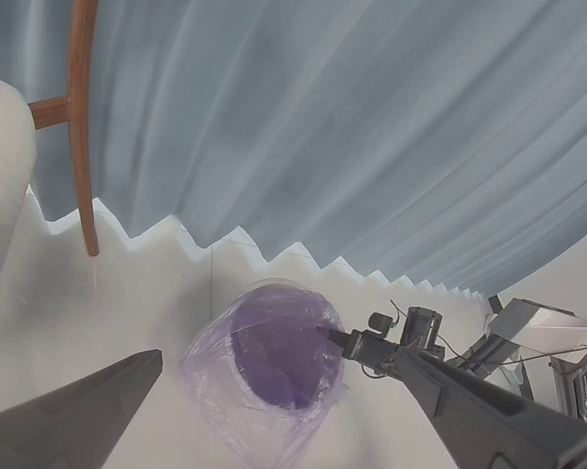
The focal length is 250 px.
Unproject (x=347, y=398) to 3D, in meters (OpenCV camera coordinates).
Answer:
(0.160, 0.467, 0.638)

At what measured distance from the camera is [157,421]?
0.380m

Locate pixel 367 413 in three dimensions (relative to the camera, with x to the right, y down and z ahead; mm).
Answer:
(225, 525, 638)

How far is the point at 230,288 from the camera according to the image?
660mm

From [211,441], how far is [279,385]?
0.239 metres

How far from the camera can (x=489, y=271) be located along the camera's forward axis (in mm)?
1269

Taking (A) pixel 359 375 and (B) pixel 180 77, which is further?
(A) pixel 359 375

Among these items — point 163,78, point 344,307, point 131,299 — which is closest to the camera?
point 163,78

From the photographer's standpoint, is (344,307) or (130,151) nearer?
(130,151)

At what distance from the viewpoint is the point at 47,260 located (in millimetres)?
412

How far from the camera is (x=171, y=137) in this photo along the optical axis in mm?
404

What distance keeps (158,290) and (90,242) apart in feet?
0.632

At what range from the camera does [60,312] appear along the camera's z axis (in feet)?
1.249

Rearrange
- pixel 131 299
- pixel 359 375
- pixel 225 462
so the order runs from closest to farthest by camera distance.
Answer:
pixel 225 462, pixel 131 299, pixel 359 375

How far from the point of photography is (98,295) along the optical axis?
45.2 cm

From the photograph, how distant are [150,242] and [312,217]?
0.425 meters

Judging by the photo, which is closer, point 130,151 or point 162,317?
point 130,151

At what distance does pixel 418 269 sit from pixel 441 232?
0.976 feet

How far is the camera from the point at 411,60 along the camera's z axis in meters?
0.350

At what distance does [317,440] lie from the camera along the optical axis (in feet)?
1.705

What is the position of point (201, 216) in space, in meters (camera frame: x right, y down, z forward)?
(-0.219, -0.043, 0.578)

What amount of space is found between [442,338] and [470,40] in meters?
1.227

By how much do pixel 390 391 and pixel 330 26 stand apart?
0.953 metres
